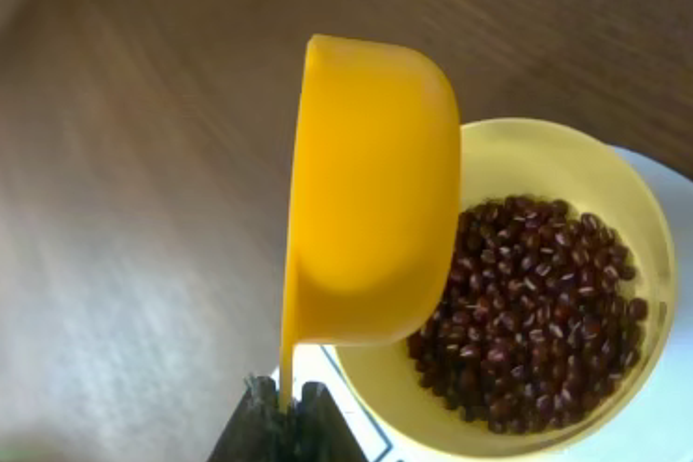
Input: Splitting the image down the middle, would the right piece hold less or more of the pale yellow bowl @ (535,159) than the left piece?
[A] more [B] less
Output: [A]
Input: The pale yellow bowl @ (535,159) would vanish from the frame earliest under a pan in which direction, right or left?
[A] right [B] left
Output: [B]
